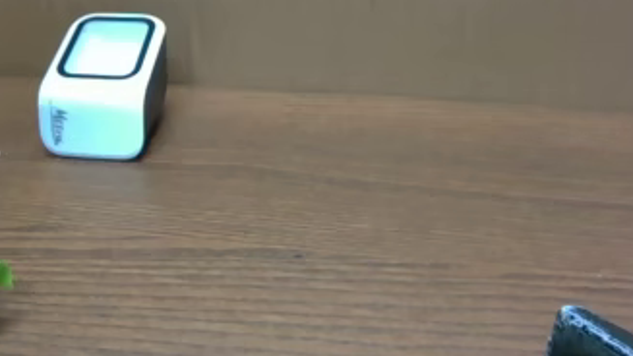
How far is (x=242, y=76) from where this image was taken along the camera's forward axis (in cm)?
64.2

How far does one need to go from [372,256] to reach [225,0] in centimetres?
31.6

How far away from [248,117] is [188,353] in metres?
0.288

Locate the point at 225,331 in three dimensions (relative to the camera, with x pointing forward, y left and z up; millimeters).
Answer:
(353, 51, -84)

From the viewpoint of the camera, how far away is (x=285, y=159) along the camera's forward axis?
51.8 centimetres

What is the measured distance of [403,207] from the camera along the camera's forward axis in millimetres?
468

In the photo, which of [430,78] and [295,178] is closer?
[295,178]

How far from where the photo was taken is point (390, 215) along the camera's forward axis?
458 mm

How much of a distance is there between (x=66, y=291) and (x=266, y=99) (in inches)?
12.03

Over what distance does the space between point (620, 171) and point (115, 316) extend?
0.401 m

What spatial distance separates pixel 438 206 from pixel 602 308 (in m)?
0.125

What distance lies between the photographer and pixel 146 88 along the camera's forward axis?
49.1cm

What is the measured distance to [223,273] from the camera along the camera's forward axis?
393 millimetres

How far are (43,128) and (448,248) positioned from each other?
325mm

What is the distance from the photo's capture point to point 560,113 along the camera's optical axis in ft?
2.029

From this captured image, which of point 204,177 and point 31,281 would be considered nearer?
point 31,281

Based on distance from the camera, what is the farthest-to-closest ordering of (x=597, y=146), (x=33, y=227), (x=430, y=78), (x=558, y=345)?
(x=430, y=78), (x=597, y=146), (x=33, y=227), (x=558, y=345)

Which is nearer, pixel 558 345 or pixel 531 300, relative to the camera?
pixel 558 345

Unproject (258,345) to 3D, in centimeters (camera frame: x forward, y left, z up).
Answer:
(34.6, 3.2, -8.9)

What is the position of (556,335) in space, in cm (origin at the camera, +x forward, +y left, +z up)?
(10.0, -3.5, -2.3)

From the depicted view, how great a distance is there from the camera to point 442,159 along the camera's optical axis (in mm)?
530

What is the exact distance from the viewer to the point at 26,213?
1.426 feet

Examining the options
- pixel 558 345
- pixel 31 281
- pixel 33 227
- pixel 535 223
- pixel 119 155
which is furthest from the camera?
pixel 119 155
